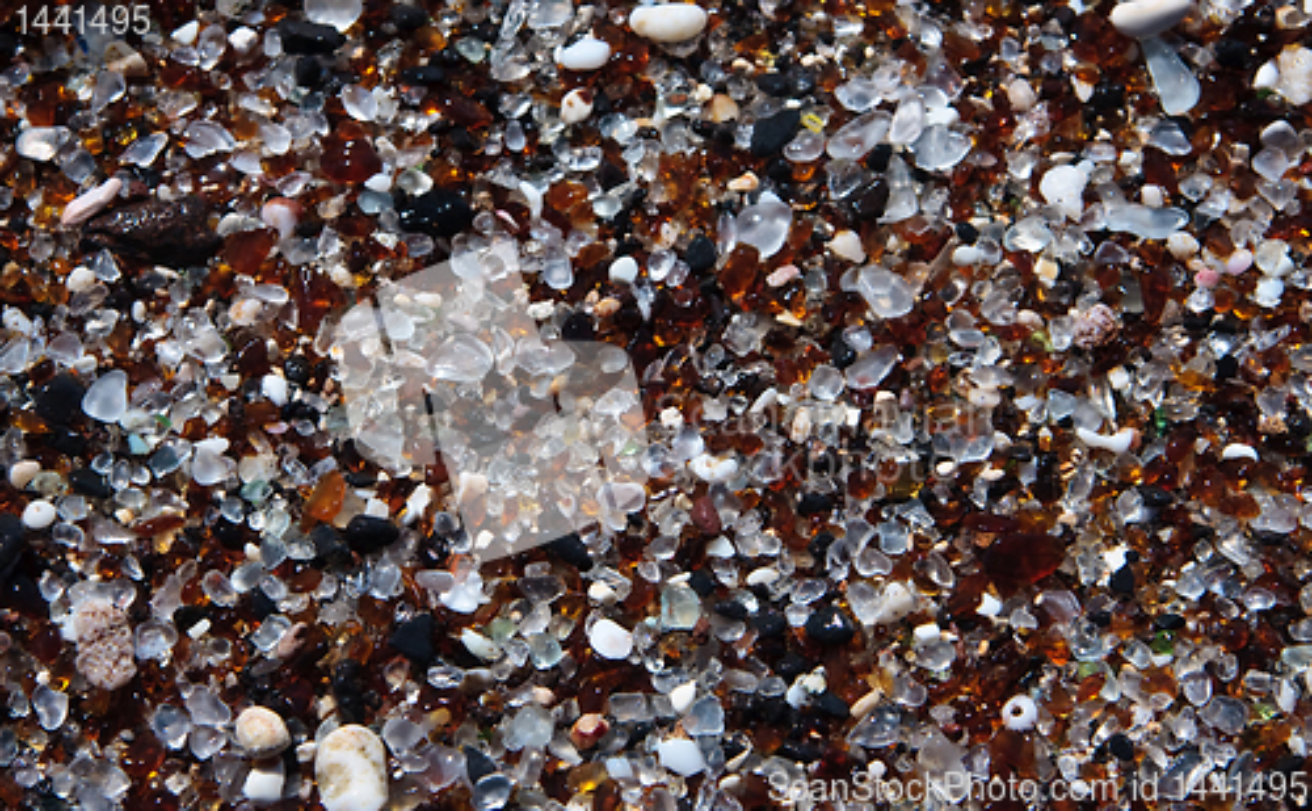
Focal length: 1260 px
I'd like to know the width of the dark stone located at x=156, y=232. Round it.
It's about 1 centimetre across.
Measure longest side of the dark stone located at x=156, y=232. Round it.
Best guess, 2 centimetres.
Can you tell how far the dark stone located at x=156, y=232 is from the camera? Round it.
Approximately 19 centimetres.
